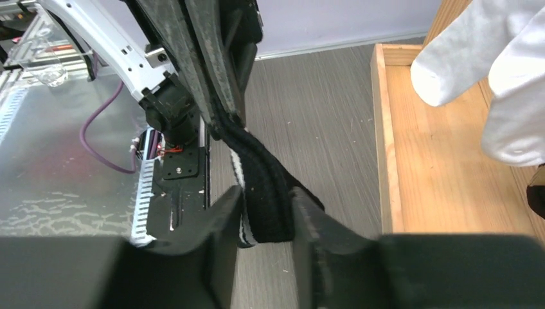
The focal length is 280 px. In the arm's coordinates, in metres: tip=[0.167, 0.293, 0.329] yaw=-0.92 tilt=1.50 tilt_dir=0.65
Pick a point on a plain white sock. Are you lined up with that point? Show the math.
Plain white sock: at (513, 134)
Where the gripper would land if lowered straight down: (263, 191)
Gap right in the picture ~ 0.265 m
Gap up in the picture ~ 0.120 m
Picture right, in the arm's axes = (cos(yaw), sin(yaw)) = (cos(-0.92), sin(-0.92)) = (0.606, -0.796)
Picture up, in the arm's axes = (-sin(yaw), cos(yaw)) = (0.796, 0.606)
Move = gap right * picture right + gap up * picture up = 0.265 * (0.606, -0.796) + 0.120 * (0.796, 0.606) = (0.256, -0.138) m
Target = tip + move = (0.167, 0.293) + (0.256, -0.138) = (0.423, 0.155) m
Length of the move = sqrt(0.256**2 + (-0.138)**2) = 0.291 m
Lined up (within 0.02 m)? 0.291 >= 0.02, so no
